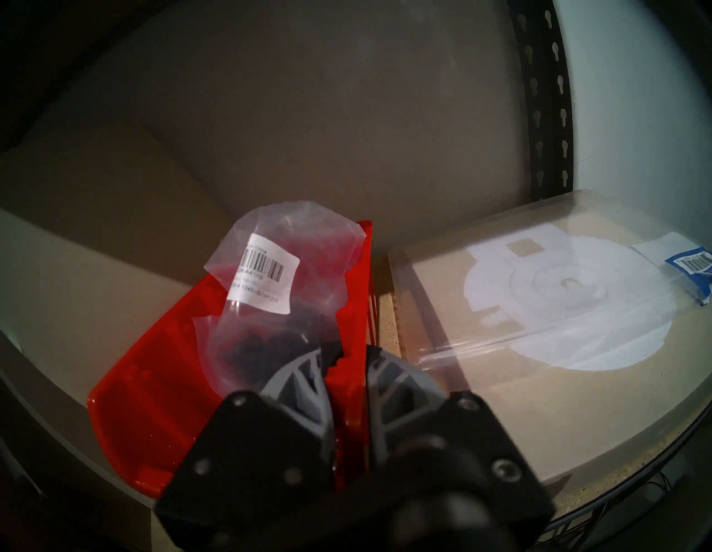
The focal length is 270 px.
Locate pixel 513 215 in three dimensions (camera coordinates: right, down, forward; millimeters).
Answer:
(159, -59, 257)

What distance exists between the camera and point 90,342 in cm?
10.8

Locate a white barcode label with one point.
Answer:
[277,293]

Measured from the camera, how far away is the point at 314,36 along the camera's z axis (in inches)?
9.52

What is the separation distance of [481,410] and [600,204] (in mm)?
270

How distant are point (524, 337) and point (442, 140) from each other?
25.7cm

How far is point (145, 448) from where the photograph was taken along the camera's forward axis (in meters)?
0.096

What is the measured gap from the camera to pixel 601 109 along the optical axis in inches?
11.39

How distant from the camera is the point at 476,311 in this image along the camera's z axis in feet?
0.548

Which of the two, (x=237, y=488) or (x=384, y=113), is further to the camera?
(x=384, y=113)

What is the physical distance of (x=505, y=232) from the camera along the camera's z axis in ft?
0.770

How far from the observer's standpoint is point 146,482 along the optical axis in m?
0.085

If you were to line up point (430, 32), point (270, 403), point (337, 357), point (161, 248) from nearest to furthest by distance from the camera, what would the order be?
point (270, 403) → point (337, 357) → point (161, 248) → point (430, 32)

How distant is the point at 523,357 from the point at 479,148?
27.9 centimetres

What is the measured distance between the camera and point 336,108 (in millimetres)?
282

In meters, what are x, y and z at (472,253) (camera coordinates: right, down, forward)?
(0.100, -0.018, 0.224)

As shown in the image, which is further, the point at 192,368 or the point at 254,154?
the point at 254,154

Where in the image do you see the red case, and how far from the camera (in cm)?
(146, 369), 11.2 cm

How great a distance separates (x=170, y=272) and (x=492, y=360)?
0.700 feet
